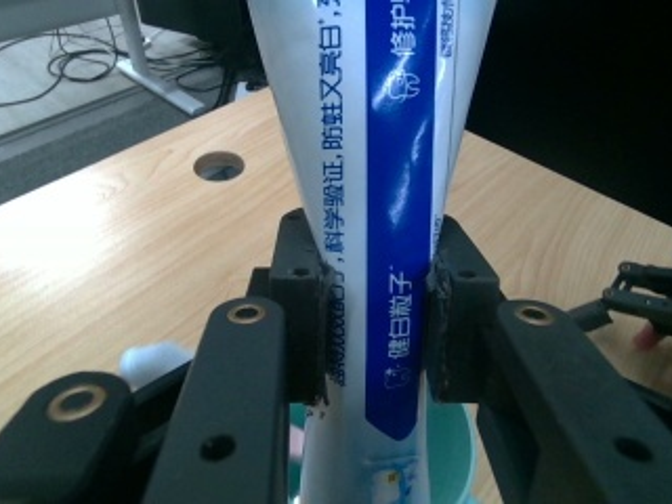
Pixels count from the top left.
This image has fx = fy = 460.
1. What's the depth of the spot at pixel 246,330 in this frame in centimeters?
7.2
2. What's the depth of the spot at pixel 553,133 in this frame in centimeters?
68.9
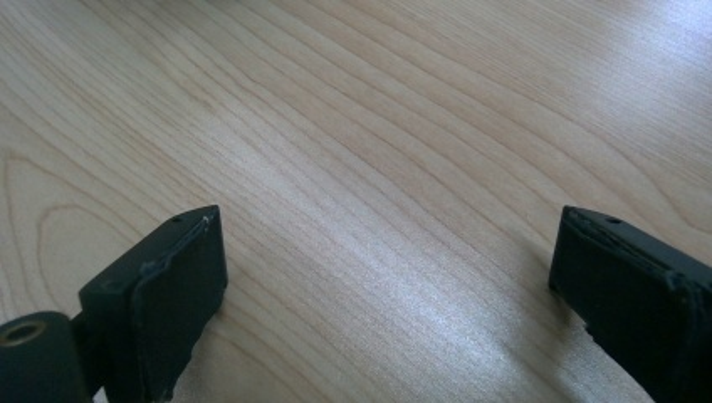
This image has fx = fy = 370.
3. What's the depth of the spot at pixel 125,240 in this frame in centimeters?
10.5
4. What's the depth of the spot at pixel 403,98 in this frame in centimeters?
13.0
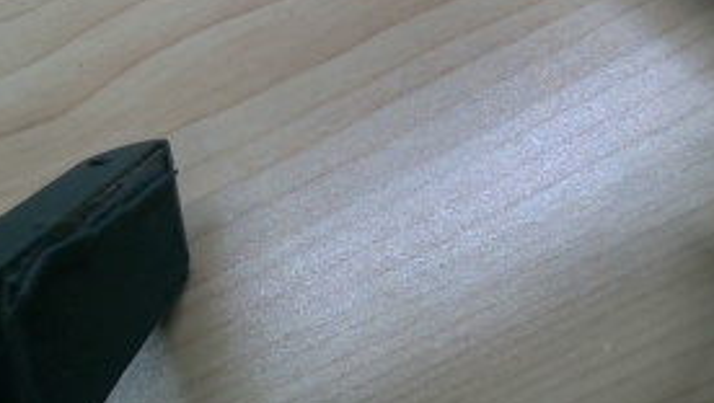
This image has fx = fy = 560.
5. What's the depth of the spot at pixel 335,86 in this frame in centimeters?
11.3
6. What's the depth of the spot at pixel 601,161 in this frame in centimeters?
10.3
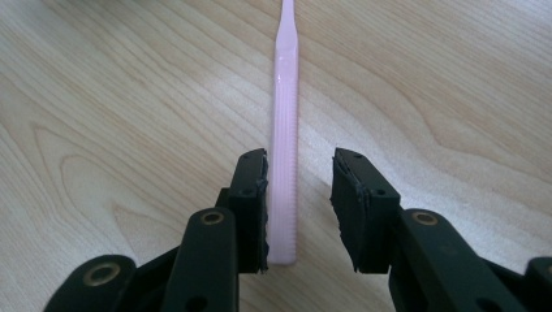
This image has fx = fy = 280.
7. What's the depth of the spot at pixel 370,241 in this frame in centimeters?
7.6
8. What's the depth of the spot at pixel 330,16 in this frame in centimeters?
15.6
